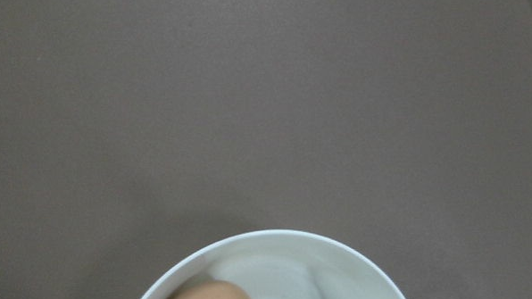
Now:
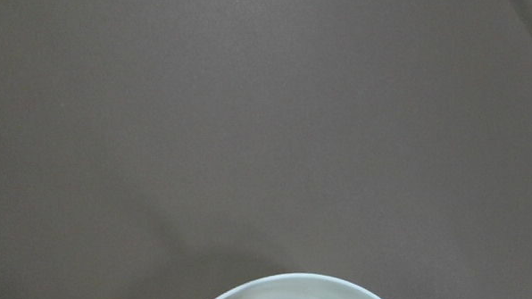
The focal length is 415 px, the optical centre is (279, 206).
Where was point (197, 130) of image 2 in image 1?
[178, 86]
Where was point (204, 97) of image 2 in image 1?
[186, 51]
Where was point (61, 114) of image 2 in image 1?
[33, 65]
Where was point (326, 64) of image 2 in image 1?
[315, 20]
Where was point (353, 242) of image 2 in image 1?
[341, 206]
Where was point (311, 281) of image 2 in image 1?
[293, 240]
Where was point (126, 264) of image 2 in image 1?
[102, 224]
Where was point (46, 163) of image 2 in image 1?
[18, 117]
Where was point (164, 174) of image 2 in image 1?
[143, 131]
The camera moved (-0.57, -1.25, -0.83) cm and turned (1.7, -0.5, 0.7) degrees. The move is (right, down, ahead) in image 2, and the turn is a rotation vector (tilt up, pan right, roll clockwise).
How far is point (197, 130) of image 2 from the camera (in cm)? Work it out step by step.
Same point in image 1: (178, 86)
Lens distortion: small
With the camera's turn undone = (178, 86) rotated by (-1.7, 0.5, -0.7) degrees = (181, 101)
Disparity in y = 101 - 130 = -29 px
Pixels from centre = 101 - 206 = -105 px
Depth = (focal length × move down - pixels from centre × move ahead) / disparity = (415 × (-1.25) - (-105) × (-0.83)) / (-29) = (-518.75 - 87.15) / (-29) = -605.9 / (-29) = 20.9 cm
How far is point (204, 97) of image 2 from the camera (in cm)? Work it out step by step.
Same point in image 1: (186, 51)
Lens distortion: small
With the camera's turn undone = (186, 51) rotated by (-1.7, 0.5, -0.7) degrees = (189, 66)
Disparity in y = 66 - 97 = -31 px
Pixels from centre = 66 - 206 = -140 px
Depth = (focal length × move down - pixels from centre × move ahead) / disparity = (415 × (-1.25) - (-140) × (-0.83)) / (-31) = (-518.75 - 116.2) / (-31) = -634.95 / (-31) = 20.5 cm
